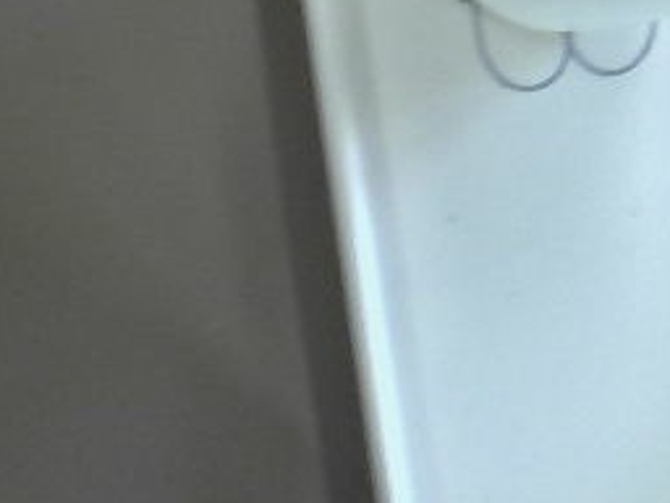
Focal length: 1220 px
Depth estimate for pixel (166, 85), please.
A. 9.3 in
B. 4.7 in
A.

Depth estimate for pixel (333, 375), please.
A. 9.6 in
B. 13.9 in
A.

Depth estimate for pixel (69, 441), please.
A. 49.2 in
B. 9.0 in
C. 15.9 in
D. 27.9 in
B.

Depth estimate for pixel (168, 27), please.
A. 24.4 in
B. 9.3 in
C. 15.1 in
B.

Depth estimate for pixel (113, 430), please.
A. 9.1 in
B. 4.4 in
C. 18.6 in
A.

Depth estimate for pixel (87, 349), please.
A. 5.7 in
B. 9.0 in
B.

